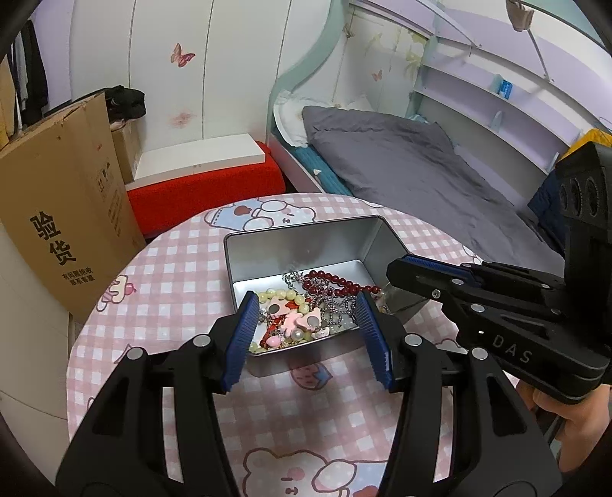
- Out of the spot at pixel column 391, row 148 and the tin at column 302, row 249, which one is the farther away?
[a] the tin at column 302, row 249
[b] the spot at pixel column 391, row 148
- b
- Estimate the distance from the camera to the spot at pixel column 182, row 332.
[a] 0.33 m
[b] 0.17 m
- b
- I'm trying to figure out if the spot at pixel column 278, row 310 or the spot at pixel column 378, row 366 is closer to the camera. Which?
[a] the spot at pixel column 378, row 366
[b] the spot at pixel column 278, row 310
- a
- Looking at this photo, would you say the spot at pixel column 268, row 102 is nearer to the camera than the spot at pixel column 481, row 209?
[a] Yes
[b] No
- b
- Q: distance between the tin at column 302, row 249 and the spot at pixel column 391, row 148?
[a] 1.02 m
[b] 2.00 m
[c] 3.91 m
- a
- Please report the distance between the lens and the spot at pixel column 358, row 212.
[a] 0.32 m
[b] 0.61 m
- a
- Estimate the real-world distance between the spot at pixel column 278, row 310 and the spot at pixel column 358, row 212.
[a] 0.35 m
[b] 0.18 m
[c] 0.10 m
- b
